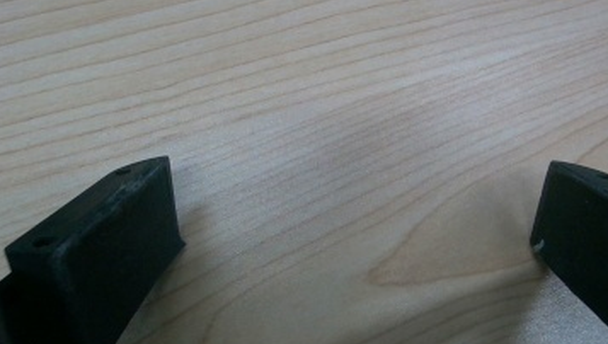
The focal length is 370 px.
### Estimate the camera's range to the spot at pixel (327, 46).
12.4 cm

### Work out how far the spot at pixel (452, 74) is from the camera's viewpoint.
11.8 cm

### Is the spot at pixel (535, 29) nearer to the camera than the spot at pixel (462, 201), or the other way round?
the spot at pixel (462, 201)

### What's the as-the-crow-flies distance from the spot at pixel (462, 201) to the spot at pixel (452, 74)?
4.4 cm

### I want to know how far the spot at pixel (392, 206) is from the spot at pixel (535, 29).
8.5 cm

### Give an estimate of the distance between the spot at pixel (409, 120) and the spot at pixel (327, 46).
3.8 cm

